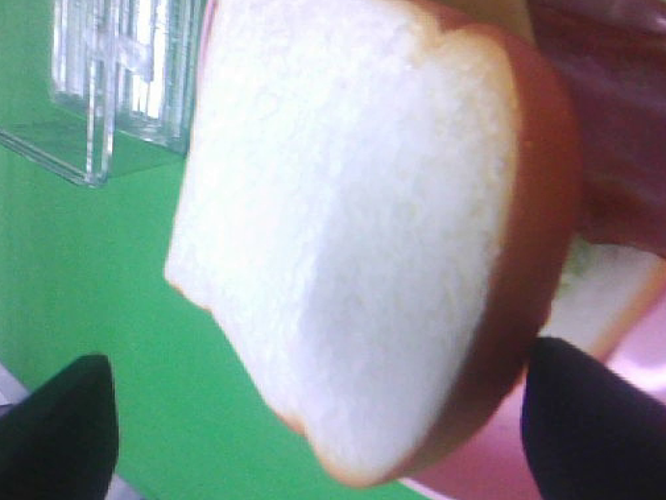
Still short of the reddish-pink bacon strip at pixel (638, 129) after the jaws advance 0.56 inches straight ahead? yes
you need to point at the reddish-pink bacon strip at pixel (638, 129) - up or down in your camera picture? up
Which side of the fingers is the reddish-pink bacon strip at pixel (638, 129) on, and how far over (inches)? 2.7 inches to the right
